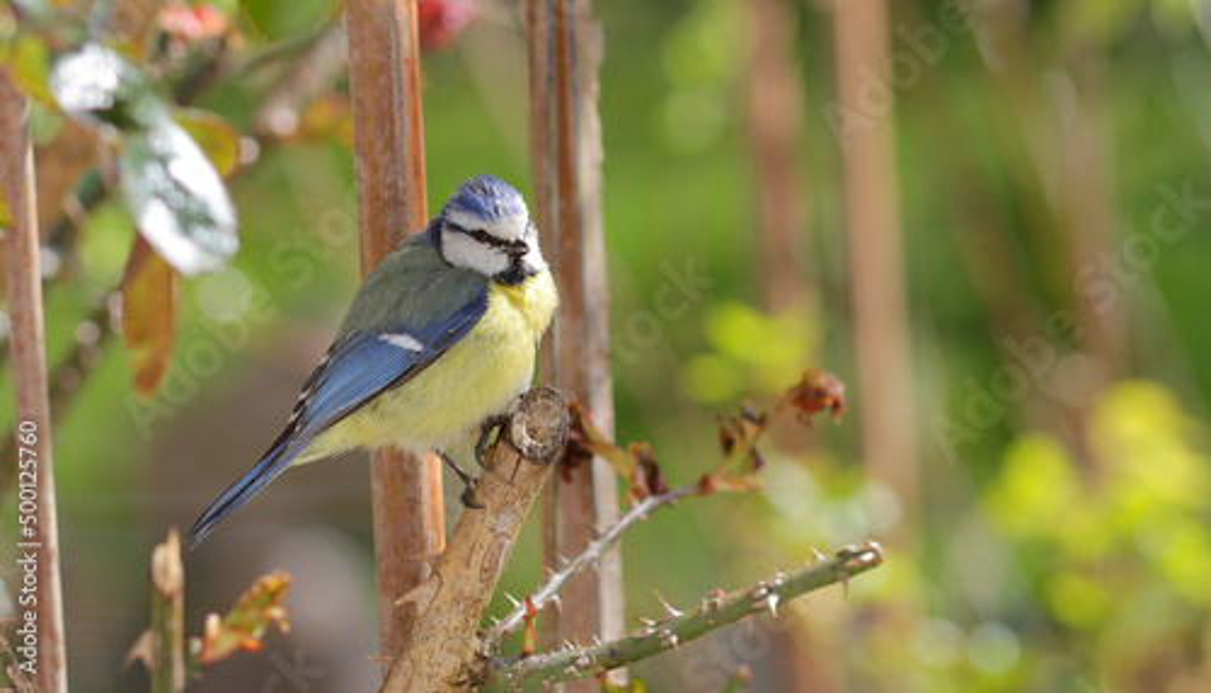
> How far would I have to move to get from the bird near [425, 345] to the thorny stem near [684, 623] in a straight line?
about 17.2 cm
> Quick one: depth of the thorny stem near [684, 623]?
about 44.8 cm
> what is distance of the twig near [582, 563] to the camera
about 47.3 cm
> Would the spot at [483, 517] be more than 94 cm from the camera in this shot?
no
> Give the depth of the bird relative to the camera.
about 59.6 cm
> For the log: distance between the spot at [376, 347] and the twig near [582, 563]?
about 13.6 cm
